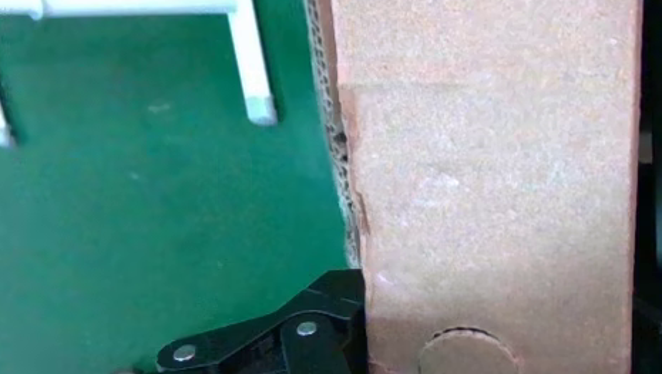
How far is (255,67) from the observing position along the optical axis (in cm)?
141.1

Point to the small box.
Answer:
[493, 169]

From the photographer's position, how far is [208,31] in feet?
4.803

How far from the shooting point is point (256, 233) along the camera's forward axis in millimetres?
1568

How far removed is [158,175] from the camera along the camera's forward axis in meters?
1.696

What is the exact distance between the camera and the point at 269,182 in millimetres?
1498

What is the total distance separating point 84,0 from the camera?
3.338 feet

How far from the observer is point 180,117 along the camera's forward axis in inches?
62.58

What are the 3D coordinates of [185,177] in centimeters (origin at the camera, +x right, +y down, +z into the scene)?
(-35.4, -2.1, 164.3)

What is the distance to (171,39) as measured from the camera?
5.034 feet
